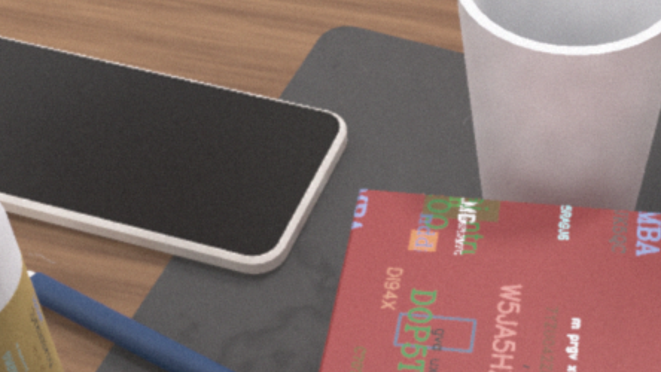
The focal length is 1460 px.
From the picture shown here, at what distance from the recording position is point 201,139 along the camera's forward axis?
1.712 feet

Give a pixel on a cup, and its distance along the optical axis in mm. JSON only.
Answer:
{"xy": [569, 94], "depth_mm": 399}

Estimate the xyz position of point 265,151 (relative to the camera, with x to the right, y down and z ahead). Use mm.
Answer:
(-23, -12, 515)

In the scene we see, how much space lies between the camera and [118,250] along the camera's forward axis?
500 millimetres

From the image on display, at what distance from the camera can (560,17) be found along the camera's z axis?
454 millimetres

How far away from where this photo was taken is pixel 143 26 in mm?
580

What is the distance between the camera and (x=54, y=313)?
483 mm

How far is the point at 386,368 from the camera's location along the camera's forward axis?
0.373 metres

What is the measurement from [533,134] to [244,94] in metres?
0.151

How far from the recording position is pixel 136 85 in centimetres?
54.3

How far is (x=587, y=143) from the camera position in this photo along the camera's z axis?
41.5cm

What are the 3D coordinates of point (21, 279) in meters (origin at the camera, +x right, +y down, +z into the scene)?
(-0.080, 0.024, 0.384)
